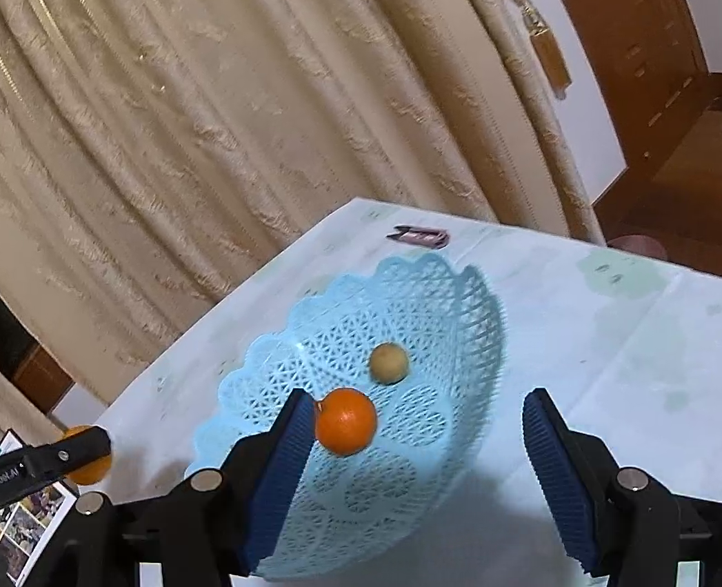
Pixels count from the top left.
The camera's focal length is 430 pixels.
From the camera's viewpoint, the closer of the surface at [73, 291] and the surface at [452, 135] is the surface at [73, 291].
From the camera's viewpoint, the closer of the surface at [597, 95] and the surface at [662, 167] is the surface at [597, 95].
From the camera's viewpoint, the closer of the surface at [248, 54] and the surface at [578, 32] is the surface at [248, 54].
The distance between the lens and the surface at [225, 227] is 0.806 metres.
